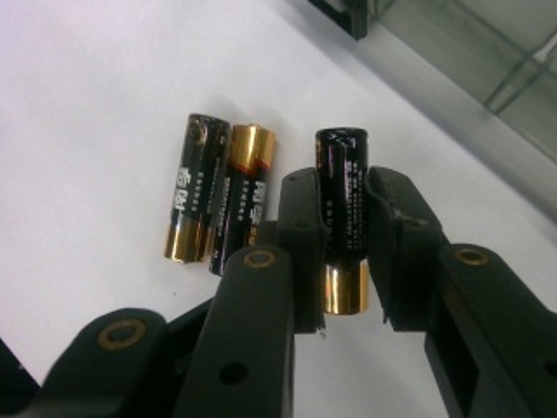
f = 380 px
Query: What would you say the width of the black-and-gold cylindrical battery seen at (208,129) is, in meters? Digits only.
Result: 0.012
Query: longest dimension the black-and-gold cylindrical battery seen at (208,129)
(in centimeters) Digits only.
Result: 4.8
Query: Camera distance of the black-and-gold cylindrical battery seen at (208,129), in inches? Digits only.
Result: 4.9
